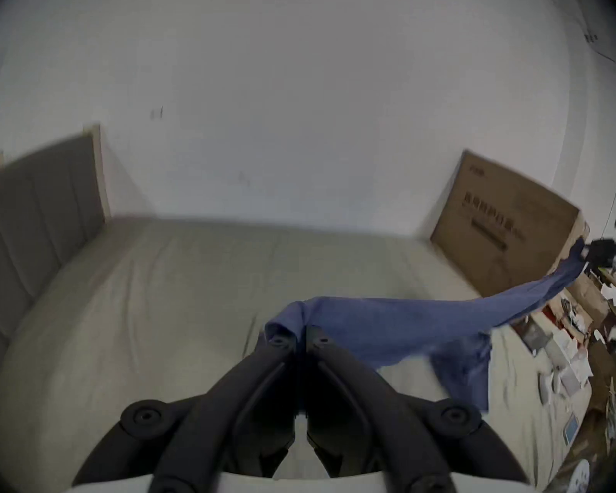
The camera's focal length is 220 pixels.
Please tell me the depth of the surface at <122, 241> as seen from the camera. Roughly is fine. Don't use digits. fifty-three centimetres
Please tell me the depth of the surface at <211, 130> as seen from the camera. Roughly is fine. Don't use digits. sixty centimetres
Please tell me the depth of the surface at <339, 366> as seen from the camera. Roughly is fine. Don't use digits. eight centimetres
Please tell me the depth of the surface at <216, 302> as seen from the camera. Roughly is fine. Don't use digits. forty-five centimetres
